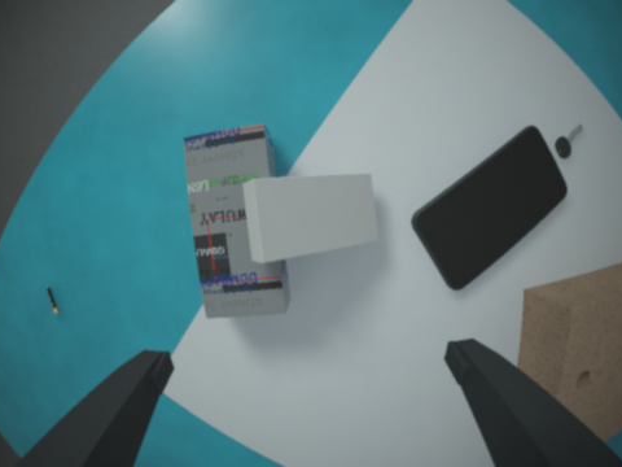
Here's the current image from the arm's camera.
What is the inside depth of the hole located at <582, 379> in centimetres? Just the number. 0.8
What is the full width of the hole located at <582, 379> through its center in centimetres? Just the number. 1.7
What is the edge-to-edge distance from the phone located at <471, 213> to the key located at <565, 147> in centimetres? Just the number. 1.2
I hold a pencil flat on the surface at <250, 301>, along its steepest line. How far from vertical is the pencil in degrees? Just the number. 90
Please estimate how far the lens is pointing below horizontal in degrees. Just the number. 85
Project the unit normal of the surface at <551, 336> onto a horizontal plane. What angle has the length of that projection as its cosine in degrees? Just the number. 0
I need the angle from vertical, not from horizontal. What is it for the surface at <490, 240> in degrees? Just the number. 90
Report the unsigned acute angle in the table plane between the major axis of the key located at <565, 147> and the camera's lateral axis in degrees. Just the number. 39
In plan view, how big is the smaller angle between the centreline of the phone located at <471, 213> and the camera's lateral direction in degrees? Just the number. 35
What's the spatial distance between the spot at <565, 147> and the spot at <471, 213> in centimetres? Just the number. 13.2
